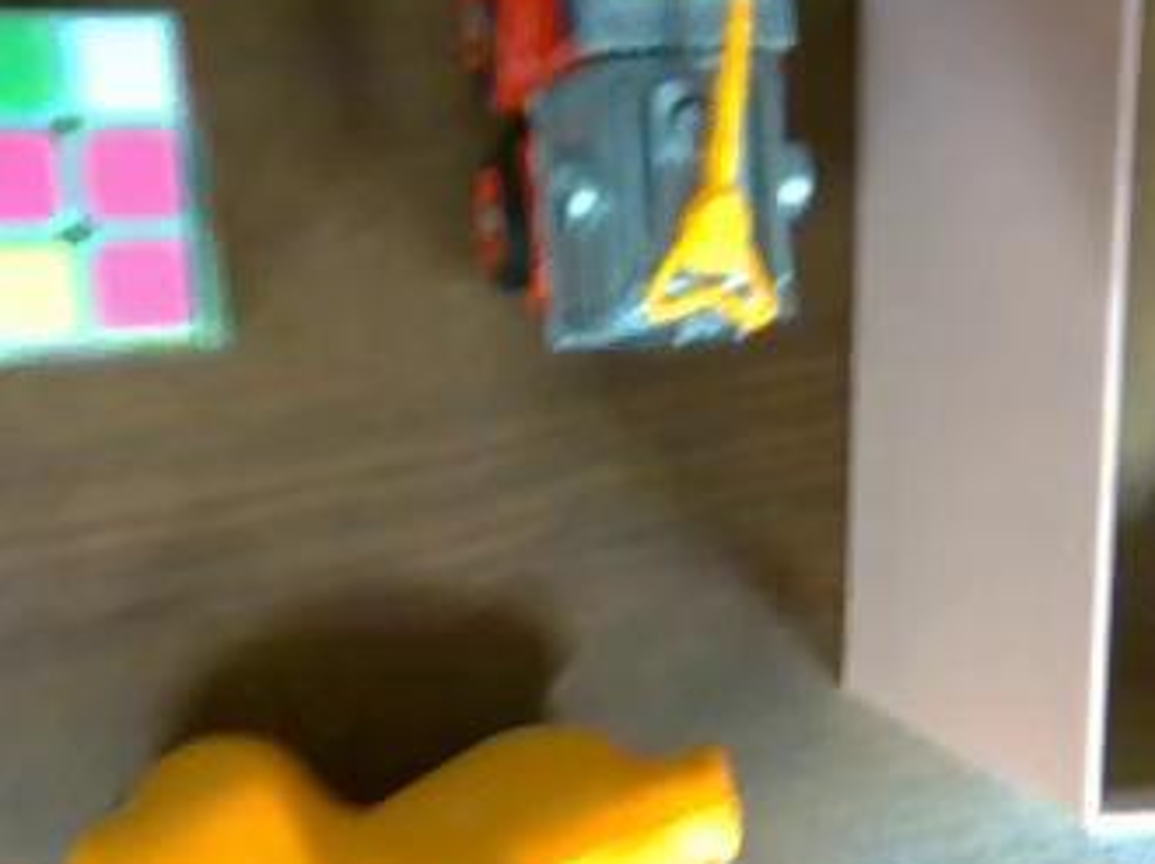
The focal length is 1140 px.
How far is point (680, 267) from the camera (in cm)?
20.8
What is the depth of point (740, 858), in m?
0.307
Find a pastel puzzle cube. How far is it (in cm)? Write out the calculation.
Location: (5, 134)
Opposite edges: (1, 13), (33, 358)
Span in the image = √((33 - 1)² + (358 - 13)²) = 346 px
Physical span ≈ 5.9 cm
Distance from the camera = focal length · physical span / span in the image = 1140 · 5.9 / 346 = 19.4 cm
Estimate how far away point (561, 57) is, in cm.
20.9
